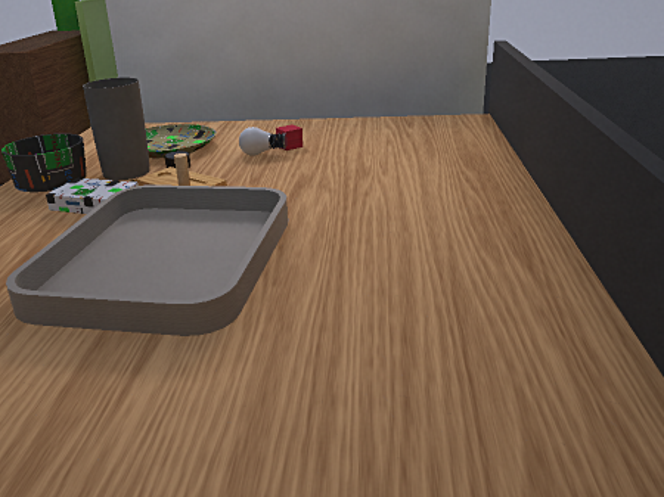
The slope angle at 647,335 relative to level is 89°.
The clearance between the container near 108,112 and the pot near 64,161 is 0.7 inches.
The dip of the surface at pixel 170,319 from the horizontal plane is 90°.
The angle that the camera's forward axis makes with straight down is 64°.
